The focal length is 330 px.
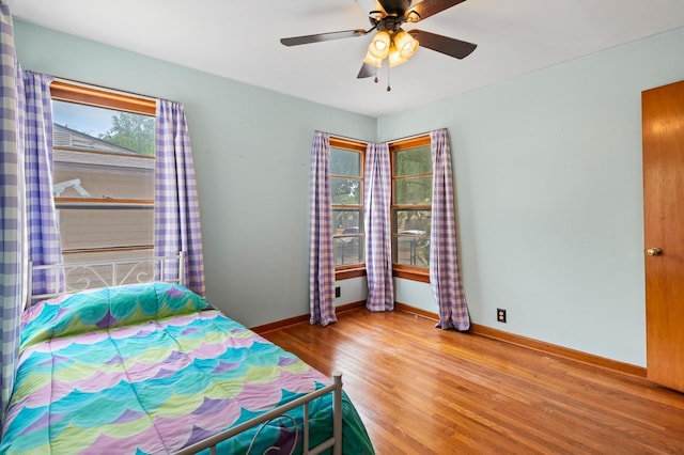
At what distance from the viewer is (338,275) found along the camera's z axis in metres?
4.05

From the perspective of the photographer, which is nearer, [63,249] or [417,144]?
[63,249]

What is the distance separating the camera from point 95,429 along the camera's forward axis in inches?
42.6

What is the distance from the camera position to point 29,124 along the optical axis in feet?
6.99

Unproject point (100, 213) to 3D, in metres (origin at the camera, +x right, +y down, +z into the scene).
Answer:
(-1.90, -0.11, 2.57)

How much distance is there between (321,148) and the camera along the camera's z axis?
3.71 m

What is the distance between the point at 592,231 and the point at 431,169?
175 cm

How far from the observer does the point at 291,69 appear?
2.88m

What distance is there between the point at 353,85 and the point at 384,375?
2663mm

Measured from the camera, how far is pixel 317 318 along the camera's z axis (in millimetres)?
3715

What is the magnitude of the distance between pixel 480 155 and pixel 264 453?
3201mm

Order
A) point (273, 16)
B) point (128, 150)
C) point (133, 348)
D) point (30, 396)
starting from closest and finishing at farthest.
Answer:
point (30, 396) < point (133, 348) < point (273, 16) < point (128, 150)

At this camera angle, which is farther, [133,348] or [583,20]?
[583,20]

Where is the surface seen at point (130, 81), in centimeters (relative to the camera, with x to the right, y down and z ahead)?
(-167, -115, 258)

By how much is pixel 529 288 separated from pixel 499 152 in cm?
134

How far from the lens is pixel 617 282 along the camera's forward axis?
256 centimetres

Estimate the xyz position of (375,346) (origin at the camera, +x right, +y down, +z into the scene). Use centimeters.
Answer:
(32, 113, 309)

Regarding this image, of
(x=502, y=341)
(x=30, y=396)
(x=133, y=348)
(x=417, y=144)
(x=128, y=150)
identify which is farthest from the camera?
(x=417, y=144)

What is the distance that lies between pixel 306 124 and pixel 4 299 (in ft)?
10.1

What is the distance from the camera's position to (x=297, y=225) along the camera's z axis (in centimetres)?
365

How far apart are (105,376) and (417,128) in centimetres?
365

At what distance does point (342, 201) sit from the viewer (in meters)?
4.21
